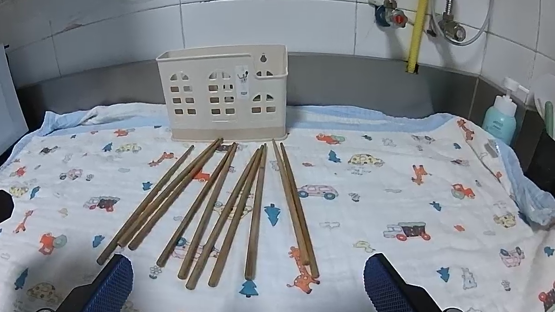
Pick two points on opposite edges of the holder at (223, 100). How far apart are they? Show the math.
Real span: about 19.0 cm
Edges: (164, 94), (287, 92)
Apparent span = sqrt((287 - 164)^2 + (94 - 92)^2) = 123 px
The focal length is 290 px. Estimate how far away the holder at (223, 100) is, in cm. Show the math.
Depth = focal length * real span / apparent span = 290 * 19.0 / 123 = 44.8 cm
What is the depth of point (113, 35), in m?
0.504
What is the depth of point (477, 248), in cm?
24.2
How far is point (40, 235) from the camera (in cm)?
29.7
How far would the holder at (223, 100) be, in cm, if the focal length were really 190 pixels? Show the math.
Depth = focal length * real span / apparent span = 190 * 19.0 / 123 = 29.3 cm
